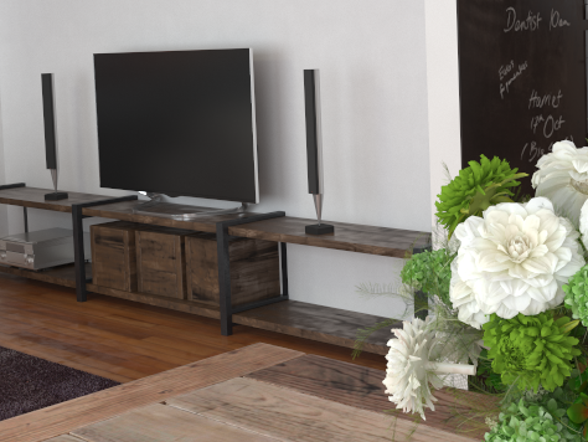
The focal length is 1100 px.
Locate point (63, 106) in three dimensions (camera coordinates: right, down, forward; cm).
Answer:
(-131, -66, 640)

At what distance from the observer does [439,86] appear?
3703 mm

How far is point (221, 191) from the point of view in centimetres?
518

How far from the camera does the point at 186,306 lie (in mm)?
5228

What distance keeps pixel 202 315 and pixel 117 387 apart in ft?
11.7

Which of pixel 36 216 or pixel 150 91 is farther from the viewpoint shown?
pixel 36 216

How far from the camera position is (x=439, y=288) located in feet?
3.35

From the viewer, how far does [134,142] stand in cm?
562

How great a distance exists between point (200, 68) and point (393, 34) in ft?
3.51

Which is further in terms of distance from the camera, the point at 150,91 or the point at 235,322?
the point at 150,91

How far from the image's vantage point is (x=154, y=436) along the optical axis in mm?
1584

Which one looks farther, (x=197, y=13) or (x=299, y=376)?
(x=197, y=13)

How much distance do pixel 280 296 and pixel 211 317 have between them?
13.4 inches

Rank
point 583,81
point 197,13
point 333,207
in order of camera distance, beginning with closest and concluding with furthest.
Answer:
point 583,81, point 333,207, point 197,13

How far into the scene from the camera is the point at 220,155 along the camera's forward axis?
5.15 m

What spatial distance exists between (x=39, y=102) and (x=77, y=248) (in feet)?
4.04

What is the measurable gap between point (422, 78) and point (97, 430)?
10.0ft

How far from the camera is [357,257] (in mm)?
4860

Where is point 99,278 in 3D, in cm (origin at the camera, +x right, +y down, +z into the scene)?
(-98, 29, 574)

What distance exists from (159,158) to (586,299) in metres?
4.77

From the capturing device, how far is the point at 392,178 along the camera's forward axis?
15.2ft

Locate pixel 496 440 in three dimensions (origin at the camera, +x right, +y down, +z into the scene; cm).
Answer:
(17, 18, 92)

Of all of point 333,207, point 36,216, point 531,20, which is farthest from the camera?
point 36,216
